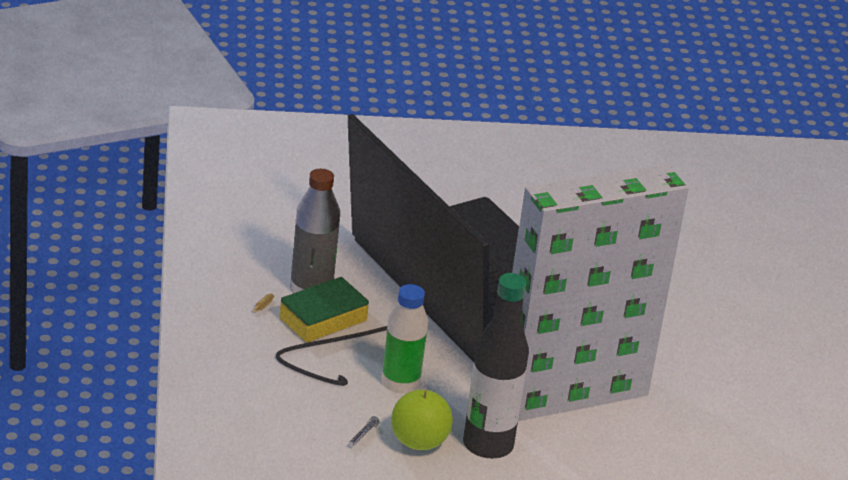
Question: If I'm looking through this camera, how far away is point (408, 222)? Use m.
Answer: Maybe 2.98 meters.

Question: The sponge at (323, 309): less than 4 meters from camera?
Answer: Yes.

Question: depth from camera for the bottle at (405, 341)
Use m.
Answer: Roughly 2.85 meters from the viewpoint.

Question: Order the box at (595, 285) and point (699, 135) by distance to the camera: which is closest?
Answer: It looks like the box at (595, 285) is nearer.

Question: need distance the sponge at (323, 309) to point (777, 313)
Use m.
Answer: Best guess: 0.59 meters.

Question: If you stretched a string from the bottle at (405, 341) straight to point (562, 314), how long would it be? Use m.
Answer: It's about 0.19 meters.

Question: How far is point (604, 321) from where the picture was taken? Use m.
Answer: Somewhere near 2.84 meters.

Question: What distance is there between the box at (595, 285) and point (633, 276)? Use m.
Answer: It's about 0.05 meters.

